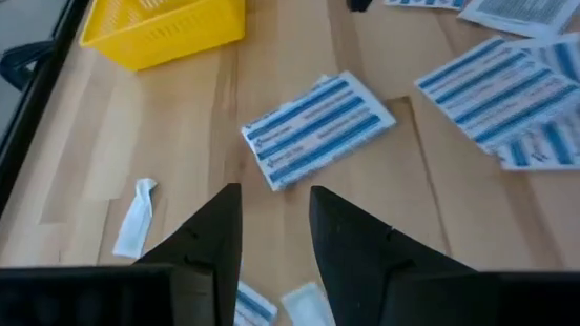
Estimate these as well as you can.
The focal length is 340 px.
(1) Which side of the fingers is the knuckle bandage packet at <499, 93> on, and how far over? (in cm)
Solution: Right 13.7 cm.
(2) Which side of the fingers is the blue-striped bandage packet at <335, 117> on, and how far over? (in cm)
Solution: Right 5.0 cm.
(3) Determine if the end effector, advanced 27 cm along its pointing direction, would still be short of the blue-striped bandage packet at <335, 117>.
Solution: Nope.
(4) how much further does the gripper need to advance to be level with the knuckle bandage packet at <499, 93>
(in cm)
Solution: 9.9 cm.
